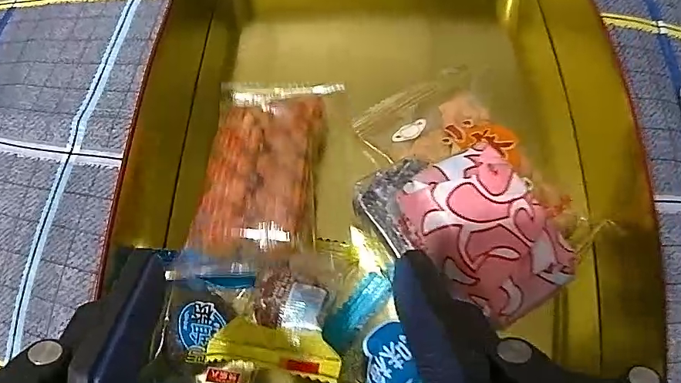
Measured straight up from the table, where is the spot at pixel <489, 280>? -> It's 6.0 cm up.
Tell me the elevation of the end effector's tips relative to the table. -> I'd estimate 4.8 cm.
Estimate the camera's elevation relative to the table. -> The camera is at 17.7 cm.
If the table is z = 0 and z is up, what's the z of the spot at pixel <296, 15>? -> It's 0.0 cm up.
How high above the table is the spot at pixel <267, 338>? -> Its height is 3.5 cm.
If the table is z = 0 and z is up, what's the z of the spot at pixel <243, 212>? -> It's 2.1 cm up.
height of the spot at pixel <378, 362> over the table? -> Its height is 2.8 cm.
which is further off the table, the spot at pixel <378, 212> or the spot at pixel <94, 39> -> The spot at pixel <378, 212> is higher.
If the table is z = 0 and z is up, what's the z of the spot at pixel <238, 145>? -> It's 2.0 cm up.
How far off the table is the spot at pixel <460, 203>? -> Its height is 6.1 cm.
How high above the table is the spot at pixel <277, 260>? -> Its height is 2.6 cm.
